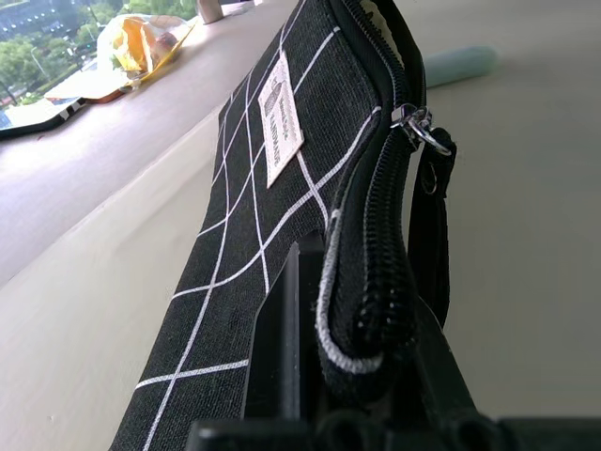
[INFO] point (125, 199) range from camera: 0.227 m
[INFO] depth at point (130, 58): 0.451 m
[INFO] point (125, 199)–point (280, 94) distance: 0.126 m
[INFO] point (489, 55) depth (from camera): 0.226 m
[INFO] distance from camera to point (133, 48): 0.460 m
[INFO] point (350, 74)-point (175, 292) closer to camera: point (350, 74)
